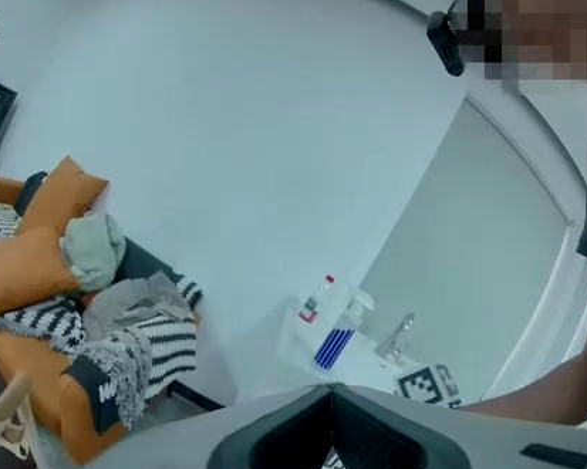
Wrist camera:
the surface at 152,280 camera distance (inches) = 33.4
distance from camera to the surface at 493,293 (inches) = 40.9
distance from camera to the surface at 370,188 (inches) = 37.3
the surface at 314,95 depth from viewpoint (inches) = 39.2
